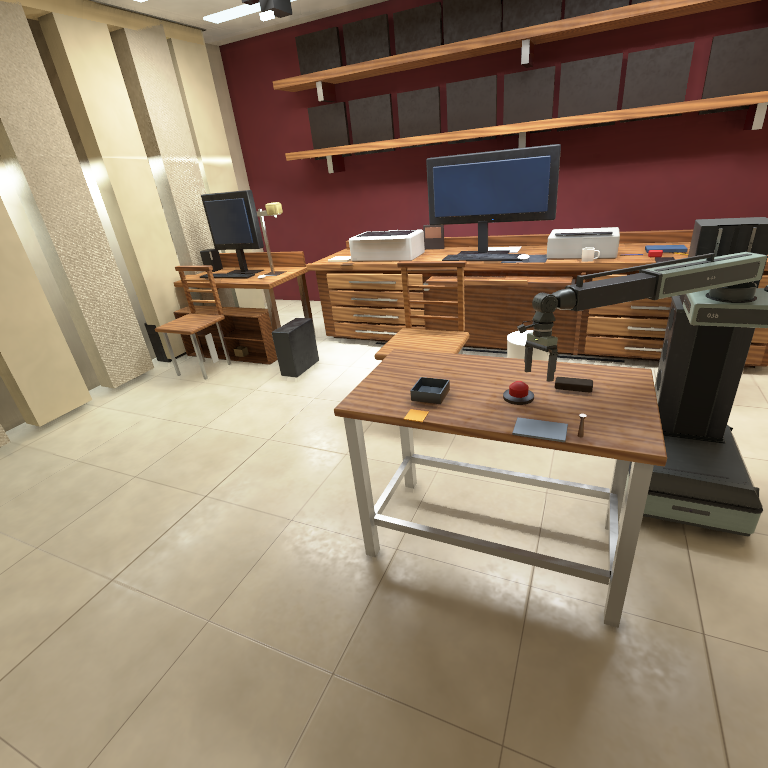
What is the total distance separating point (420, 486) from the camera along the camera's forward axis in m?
2.460

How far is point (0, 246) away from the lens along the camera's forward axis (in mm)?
3101

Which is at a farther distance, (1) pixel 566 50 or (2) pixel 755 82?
(1) pixel 566 50

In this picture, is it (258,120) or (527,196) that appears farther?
(258,120)

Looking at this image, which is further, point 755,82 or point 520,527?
point 755,82

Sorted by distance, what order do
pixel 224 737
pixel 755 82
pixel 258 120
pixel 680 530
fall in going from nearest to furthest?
pixel 224 737 < pixel 680 530 < pixel 755 82 < pixel 258 120

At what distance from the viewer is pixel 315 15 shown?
4372mm

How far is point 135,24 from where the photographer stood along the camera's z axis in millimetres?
3799

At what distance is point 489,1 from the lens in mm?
3809

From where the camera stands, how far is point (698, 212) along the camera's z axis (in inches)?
155.48

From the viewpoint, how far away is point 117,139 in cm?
376.1

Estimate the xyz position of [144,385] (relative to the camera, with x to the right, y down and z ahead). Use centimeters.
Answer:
(-220.1, 1.4, 408.2)

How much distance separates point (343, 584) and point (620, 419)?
1309mm

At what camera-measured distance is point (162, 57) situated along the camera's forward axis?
13.305 ft

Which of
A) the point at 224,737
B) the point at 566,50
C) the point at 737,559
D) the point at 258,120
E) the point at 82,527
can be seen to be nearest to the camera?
the point at 224,737

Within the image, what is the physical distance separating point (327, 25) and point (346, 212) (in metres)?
1.777

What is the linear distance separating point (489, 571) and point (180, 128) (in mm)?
4728

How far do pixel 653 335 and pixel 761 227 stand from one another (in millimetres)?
1713

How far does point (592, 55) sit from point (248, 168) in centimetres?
391.2

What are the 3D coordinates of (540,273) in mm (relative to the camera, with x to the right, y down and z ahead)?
(1235, -872, 3505)

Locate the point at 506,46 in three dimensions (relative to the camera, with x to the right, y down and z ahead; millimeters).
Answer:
(1048, -2887, 3799)

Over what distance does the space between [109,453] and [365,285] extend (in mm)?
2458

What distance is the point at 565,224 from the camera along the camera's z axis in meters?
4.419
